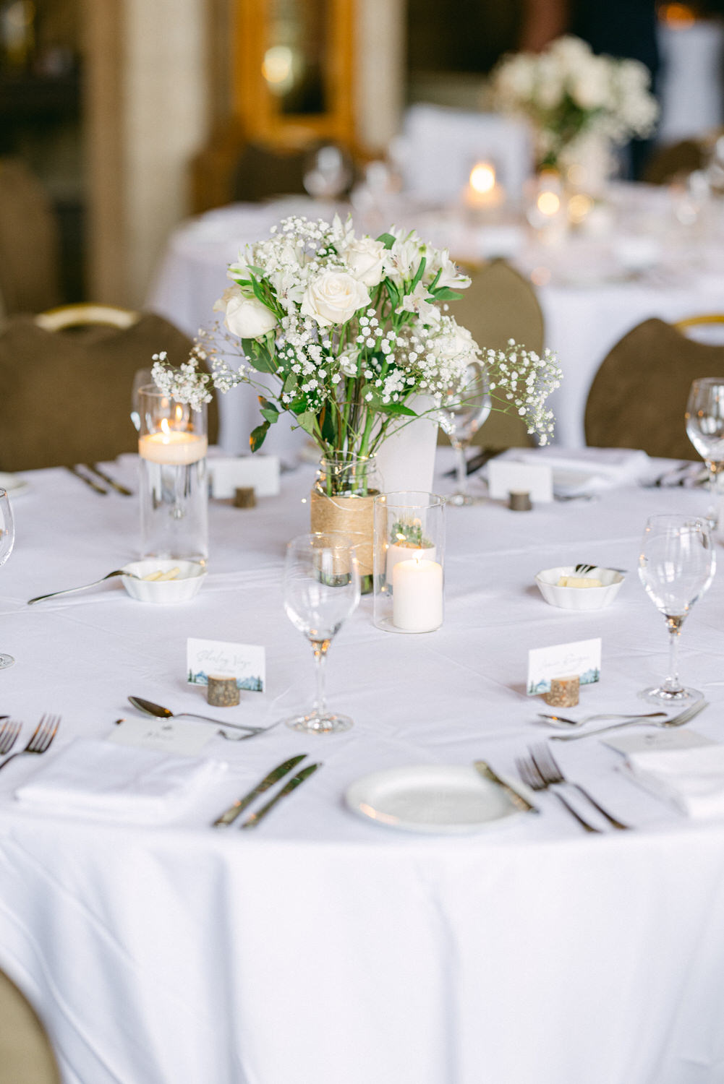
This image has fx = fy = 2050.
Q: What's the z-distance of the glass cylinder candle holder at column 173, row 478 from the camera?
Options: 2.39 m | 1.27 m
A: 2.39 m
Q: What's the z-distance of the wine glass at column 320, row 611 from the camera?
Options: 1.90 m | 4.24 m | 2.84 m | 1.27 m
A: 1.90 m
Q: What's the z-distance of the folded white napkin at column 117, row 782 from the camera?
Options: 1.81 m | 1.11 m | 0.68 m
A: 1.81 m
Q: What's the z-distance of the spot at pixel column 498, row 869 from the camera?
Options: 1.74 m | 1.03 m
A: 1.74 m
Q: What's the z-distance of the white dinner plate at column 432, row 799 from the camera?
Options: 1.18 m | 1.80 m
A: 1.80 m
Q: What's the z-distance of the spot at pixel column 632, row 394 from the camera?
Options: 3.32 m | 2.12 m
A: 3.32 m
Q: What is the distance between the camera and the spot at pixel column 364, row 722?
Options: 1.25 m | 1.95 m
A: 1.95 m
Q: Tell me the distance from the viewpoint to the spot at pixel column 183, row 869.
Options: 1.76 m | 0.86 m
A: 1.76 m
